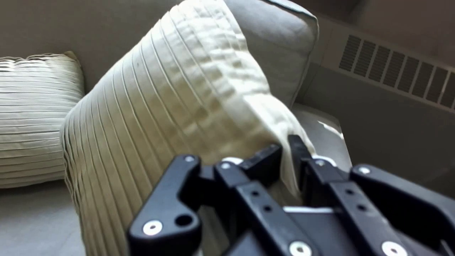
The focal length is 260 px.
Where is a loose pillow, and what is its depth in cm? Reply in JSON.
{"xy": [36, 128], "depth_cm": 46.7}
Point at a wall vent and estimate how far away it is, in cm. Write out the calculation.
Position in the image: (390, 69)
Endpoints: (395, 88), (407, 55)
Size in pixels = √((407 − 395)² + (88 − 55)²) = 35 px
Actual size ≈ 10.7 cm
Distance from the camera = focal length × actual size / size in pixels = 260 × 10.7 / 35 = 79.5 cm
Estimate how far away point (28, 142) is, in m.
0.460
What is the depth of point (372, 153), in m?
1.005
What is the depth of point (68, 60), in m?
0.559
